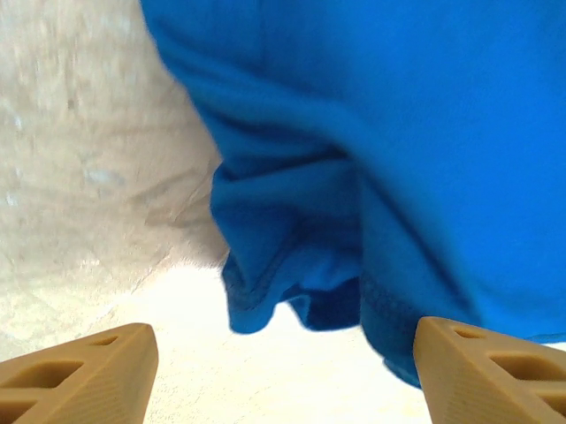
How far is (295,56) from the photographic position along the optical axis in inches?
4.40

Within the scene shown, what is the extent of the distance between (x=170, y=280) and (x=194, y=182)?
0.039 metres

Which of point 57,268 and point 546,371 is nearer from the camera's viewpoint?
point 546,371

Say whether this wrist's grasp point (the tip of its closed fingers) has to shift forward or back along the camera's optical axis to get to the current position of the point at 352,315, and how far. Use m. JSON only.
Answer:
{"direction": "forward", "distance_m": 0.039}

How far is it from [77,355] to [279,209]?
7.0 centimetres

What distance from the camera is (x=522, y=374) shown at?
0.235ft

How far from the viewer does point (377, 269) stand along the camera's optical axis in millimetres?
106

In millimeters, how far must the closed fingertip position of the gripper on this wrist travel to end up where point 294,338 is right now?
60

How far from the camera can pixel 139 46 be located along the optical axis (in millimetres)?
111

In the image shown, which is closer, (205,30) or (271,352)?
(205,30)

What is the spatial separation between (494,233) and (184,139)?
13.7 cm

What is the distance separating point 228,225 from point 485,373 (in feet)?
0.259

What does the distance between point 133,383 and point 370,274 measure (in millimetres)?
72

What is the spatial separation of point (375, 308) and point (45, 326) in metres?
0.118

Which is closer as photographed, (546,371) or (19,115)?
(546,371)

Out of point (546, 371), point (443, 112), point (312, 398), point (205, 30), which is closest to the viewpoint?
point (546, 371)

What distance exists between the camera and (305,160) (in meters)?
0.110

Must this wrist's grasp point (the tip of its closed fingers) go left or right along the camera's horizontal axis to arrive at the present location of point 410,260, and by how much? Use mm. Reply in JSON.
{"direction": "right", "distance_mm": 38}

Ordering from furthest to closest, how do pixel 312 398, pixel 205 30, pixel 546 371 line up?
1. pixel 312 398
2. pixel 205 30
3. pixel 546 371

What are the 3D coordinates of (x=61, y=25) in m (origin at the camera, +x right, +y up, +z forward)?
(-0.067, 0.057, 0.105)

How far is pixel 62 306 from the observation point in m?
0.125

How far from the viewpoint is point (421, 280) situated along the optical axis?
0.102 meters

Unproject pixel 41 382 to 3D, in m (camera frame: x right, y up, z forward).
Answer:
(-0.050, -0.037, 0.072)

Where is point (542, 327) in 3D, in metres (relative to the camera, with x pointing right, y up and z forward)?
(0.129, -0.057, 0.167)

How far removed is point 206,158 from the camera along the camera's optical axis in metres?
0.124

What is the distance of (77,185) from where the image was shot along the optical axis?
0.382ft

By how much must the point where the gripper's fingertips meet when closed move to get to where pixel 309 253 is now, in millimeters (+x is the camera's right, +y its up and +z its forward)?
(10, 19, 32)
